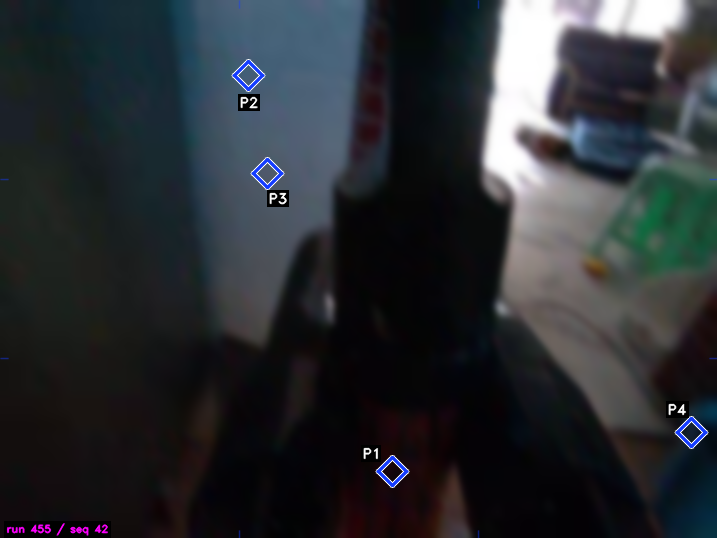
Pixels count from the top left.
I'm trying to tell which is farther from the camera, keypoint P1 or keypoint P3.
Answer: keypoint P3
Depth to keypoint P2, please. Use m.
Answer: 0.768 m
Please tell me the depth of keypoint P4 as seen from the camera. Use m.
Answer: 0.887 m
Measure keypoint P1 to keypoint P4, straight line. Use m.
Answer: 1.070 m
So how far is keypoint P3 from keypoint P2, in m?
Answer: 0.172 m
